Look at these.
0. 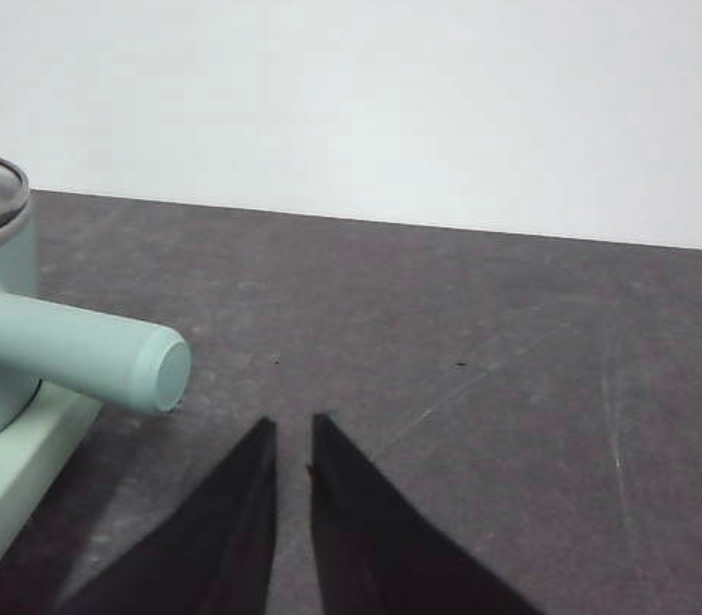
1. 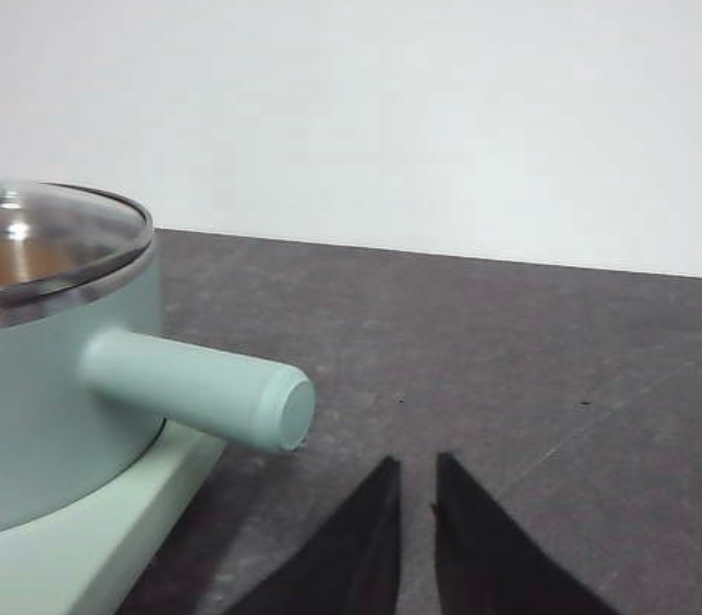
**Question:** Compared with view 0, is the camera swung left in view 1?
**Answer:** Yes.

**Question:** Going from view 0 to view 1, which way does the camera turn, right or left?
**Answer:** Left.

